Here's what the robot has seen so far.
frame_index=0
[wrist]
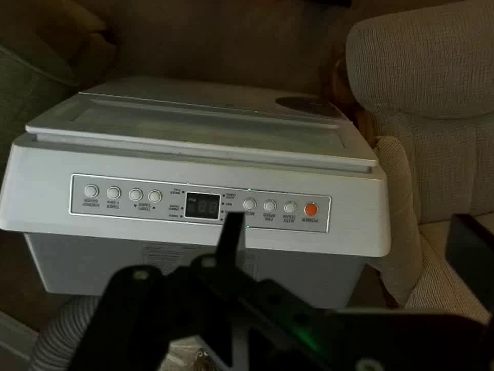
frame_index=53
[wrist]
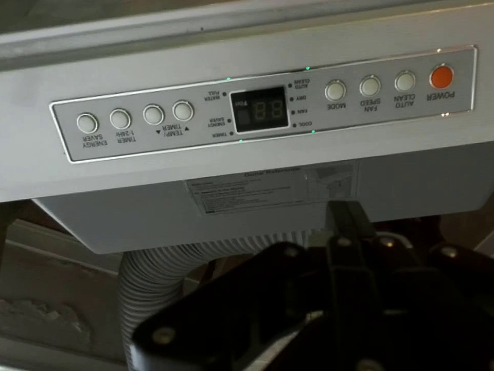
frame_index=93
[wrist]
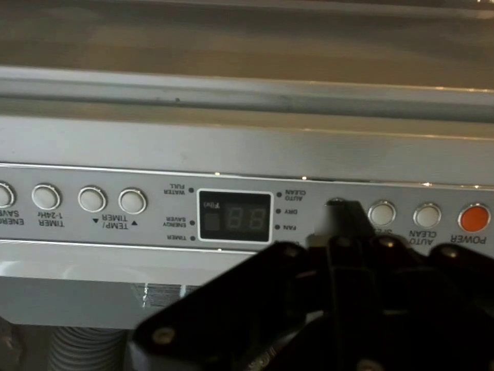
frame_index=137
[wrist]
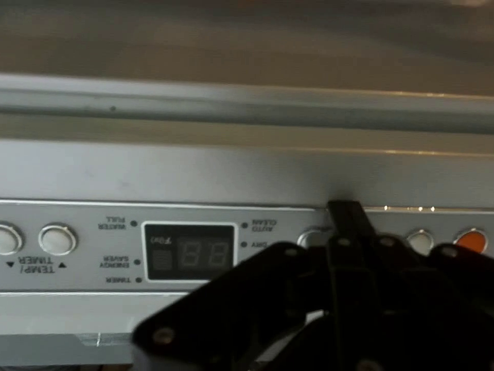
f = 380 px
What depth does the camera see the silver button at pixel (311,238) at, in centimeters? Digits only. 17.4
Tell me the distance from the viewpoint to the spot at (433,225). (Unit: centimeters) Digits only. 17.4
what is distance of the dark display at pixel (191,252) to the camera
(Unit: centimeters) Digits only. 17.7
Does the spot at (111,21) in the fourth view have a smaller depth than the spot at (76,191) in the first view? yes
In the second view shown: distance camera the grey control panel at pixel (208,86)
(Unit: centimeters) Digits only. 27.9
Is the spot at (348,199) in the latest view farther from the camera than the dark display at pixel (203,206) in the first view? no
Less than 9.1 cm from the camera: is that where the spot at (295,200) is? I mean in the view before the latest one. no
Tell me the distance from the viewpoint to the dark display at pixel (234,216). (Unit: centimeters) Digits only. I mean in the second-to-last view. 21.5
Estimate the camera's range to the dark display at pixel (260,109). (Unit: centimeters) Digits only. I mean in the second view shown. 28.4
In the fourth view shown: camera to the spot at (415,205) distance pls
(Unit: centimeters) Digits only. 17.0
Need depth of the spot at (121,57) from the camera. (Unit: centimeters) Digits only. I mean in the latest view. 17.0
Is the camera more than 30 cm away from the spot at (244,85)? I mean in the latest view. no
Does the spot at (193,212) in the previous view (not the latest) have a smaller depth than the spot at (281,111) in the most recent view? no
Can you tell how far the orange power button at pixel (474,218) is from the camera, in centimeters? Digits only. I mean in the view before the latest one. 20.4
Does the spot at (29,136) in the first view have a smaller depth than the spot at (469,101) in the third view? no
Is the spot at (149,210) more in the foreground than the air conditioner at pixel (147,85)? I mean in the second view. no
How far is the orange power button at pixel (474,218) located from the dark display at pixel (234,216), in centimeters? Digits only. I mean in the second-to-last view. 13.5
